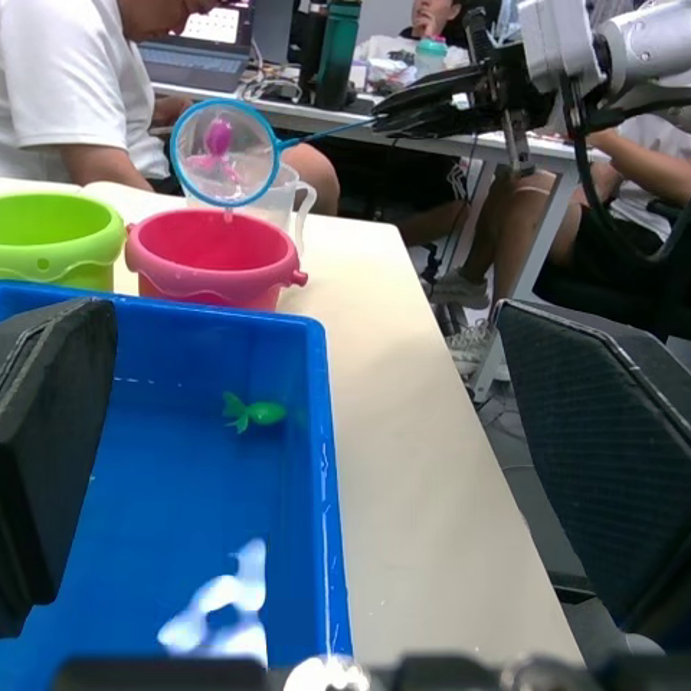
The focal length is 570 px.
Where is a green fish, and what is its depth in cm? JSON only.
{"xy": [262, 413], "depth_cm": 33.4}
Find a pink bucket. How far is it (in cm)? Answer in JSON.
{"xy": [192, 255], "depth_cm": 43.0}
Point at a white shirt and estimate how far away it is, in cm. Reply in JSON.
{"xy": [39, 72], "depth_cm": 83.8}
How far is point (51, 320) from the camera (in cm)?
7.6
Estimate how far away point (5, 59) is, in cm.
84.0
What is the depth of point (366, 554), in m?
0.282
